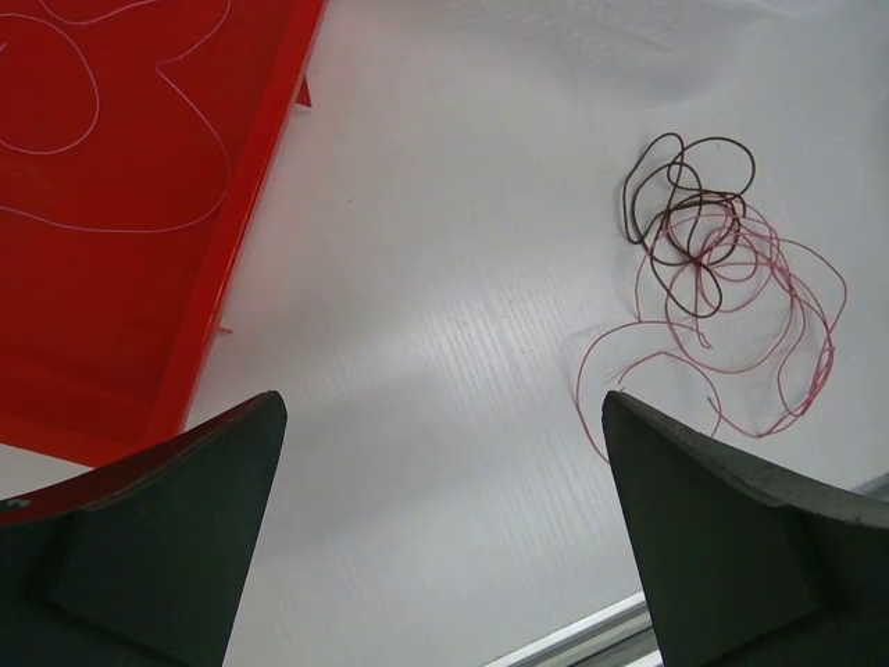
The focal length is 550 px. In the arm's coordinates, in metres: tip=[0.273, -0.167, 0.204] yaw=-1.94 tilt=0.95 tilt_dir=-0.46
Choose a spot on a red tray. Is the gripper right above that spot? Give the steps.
Red tray: at (146, 110)
Where the gripper would land: (409, 388)
Offset right in the picture ≈ -0.157 m
Offset up in the picture ≈ 0.164 m
Picture right, in the arm's axes = (cos(yaw), sin(yaw)) = (cos(-1.94), sin(-1.94)) = (-0.361, -0.933)
Picture up, in the arm's axes = (-sin(yaw), cos(yaw)) = (0.933, -0.361)
Move = offset right * picture right + offset up * picture up = -0.157 * (-0.361, -0.933) + 0.164 * (0.933, -0.361) = (0.210, 0.087) m
New position = tip + move = (0.273, -0.167) + (0.210, 0.087) = (0.483, -0.080) m
Length of the move = sqrt(0.210^2 + 0.087^2) = 0.227 m
Lined up (within 0.02 m)? 0.227 >= 0.02, so no
